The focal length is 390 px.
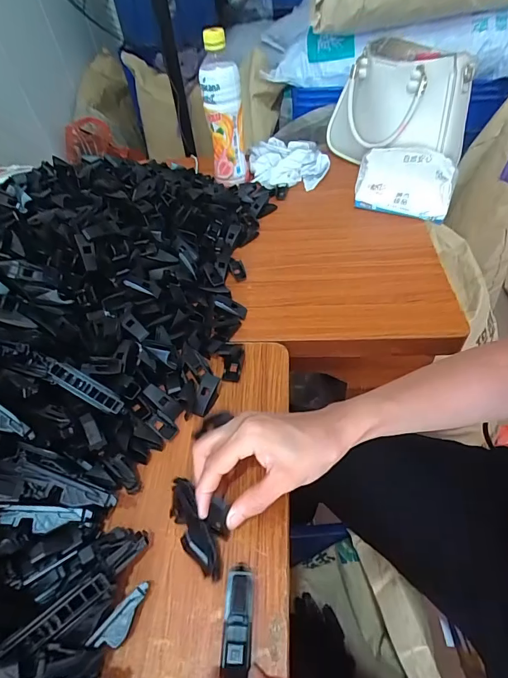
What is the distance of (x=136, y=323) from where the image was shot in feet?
1.342

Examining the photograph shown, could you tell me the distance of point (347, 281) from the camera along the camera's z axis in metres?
0.496

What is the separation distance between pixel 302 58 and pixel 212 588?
109.1 centimetres

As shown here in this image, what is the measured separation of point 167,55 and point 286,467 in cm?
121.8

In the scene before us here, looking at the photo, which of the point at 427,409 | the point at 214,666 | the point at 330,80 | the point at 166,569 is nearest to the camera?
the point at 214,666

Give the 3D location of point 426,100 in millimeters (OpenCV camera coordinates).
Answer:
(245, -339, 550)

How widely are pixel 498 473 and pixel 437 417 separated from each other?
0.629 ft

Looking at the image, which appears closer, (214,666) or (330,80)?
(214,666)

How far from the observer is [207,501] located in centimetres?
29.3

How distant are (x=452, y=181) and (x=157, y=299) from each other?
43.3 cm

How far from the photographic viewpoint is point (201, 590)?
0.932 feet

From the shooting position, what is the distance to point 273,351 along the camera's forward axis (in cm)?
42.2

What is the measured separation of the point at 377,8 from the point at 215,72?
0.497 m

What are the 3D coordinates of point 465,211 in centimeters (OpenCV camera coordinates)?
(44.3, -26.6, 81.0)

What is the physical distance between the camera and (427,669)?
387 mm

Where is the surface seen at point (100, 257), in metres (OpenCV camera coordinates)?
(-0.172, -0.091, 0.431)

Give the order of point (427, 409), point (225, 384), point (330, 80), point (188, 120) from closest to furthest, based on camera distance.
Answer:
point (427, 409)
point (225, 384)
point (330, 80)
point (188, 120)

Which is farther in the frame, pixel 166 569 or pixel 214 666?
pixel 166 569

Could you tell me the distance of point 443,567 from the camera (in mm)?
442

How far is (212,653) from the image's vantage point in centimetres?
26.0

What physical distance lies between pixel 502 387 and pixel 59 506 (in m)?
0.367

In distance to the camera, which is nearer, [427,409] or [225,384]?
[427,409]

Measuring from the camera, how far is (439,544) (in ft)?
1.487
